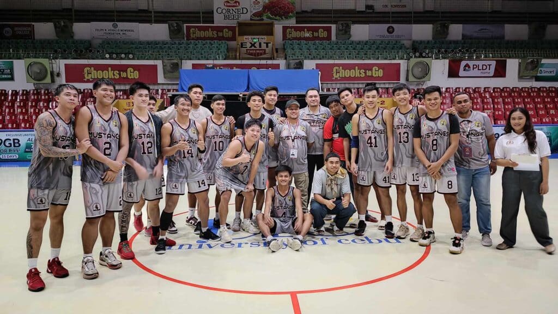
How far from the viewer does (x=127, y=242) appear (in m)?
4.68

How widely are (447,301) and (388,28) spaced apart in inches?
826

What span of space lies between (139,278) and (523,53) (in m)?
22.5

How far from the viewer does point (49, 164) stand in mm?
3758

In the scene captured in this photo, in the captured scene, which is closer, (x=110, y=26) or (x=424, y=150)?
(x=424, y=150)

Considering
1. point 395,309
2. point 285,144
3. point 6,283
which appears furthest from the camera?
point 285,144

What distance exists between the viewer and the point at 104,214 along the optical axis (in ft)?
13.0

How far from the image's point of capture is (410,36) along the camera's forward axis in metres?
21.7

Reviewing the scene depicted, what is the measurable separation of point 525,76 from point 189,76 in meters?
17.1

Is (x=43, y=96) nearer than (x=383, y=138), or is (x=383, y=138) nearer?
(x=383, y=138)

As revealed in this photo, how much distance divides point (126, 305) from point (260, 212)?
266 centimetres

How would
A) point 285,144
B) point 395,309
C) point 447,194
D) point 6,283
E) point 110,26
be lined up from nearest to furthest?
point 395,309 < point 6,283 < point 447,194 < point 285,144 < point 110,26

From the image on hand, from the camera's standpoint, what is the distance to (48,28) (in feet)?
68.2

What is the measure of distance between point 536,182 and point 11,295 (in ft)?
19.2

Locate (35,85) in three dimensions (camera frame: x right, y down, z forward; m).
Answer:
(-12.20, -3.56, 18.22)

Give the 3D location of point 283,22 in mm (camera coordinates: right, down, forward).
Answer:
(242, -7963, 21594)

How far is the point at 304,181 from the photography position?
5.89m

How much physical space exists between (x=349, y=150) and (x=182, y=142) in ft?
8.79

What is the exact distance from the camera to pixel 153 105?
642cm

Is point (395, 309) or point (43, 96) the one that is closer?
point (395, 309)

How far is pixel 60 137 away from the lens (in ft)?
12.3

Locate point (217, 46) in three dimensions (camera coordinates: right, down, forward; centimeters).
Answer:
(-338, -606, 1989)

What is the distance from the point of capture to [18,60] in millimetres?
17812
